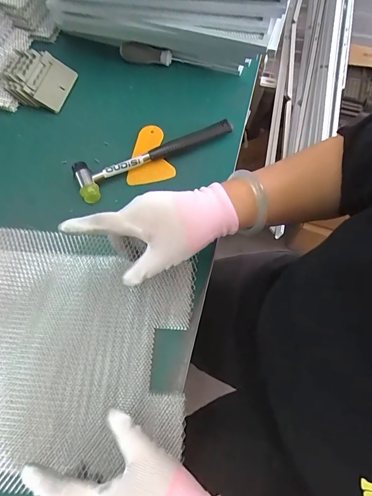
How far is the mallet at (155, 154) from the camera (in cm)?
49.6
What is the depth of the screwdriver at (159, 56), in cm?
56.7
